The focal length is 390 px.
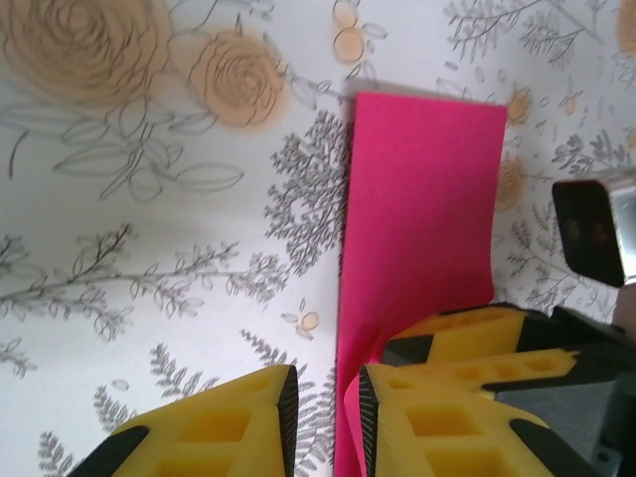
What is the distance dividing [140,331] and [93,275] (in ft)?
0.074

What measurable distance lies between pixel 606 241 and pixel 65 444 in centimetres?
19.6

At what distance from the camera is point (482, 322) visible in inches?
6.72

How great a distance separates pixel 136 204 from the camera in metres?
0.110

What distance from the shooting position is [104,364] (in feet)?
0.380

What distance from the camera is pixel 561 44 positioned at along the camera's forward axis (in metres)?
0.197

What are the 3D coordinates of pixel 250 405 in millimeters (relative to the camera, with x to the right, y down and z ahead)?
(-13, 30, 70)

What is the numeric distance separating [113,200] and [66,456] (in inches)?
3.14

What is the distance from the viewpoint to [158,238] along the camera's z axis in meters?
0.116

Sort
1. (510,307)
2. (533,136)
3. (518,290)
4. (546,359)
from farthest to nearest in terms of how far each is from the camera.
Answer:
(518,290) > (533,136) > (510,307) > (546,359)

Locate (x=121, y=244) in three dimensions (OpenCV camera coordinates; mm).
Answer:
(-57, 2, 111)

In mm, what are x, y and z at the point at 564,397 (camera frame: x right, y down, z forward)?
(73, 47, 115)

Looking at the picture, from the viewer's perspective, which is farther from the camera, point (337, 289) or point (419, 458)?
point (337, 289)

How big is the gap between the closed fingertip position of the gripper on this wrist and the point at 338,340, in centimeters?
7.0

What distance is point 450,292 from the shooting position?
192 mm

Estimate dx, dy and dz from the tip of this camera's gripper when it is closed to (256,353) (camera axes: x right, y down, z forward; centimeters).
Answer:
(-2.6, 0.8, 5.0)

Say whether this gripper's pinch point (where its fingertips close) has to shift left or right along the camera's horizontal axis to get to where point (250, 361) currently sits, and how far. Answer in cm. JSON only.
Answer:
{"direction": "left", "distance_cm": 2.8}

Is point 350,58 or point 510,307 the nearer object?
point 350,58

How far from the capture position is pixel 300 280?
146mm

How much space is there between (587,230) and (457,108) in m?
0.072

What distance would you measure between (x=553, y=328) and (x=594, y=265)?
32 millimetres

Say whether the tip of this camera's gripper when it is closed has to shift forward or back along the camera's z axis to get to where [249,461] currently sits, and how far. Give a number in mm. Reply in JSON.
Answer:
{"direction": "back", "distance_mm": 39}

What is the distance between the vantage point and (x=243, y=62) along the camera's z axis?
11.7 cm

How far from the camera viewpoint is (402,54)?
147mm

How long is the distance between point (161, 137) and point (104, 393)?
0.079 m

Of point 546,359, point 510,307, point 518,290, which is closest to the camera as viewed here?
point 546,359

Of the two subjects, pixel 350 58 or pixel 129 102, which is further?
pixel 350 58
